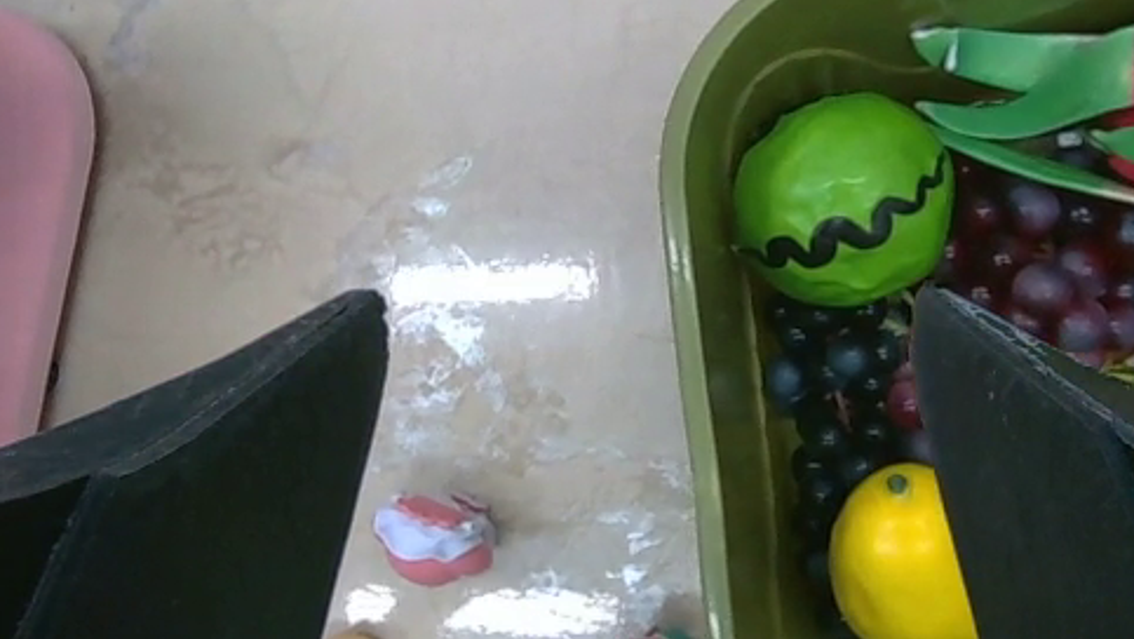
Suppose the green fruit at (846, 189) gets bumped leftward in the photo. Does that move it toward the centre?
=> Yes
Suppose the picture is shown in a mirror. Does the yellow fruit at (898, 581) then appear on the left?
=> Yes
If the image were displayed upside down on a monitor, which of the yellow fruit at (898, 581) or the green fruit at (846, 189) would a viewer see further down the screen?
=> The green fruit
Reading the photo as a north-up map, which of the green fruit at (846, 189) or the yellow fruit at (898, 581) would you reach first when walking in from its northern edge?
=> The green fruit
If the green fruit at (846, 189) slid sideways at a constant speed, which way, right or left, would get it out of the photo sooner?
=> Right
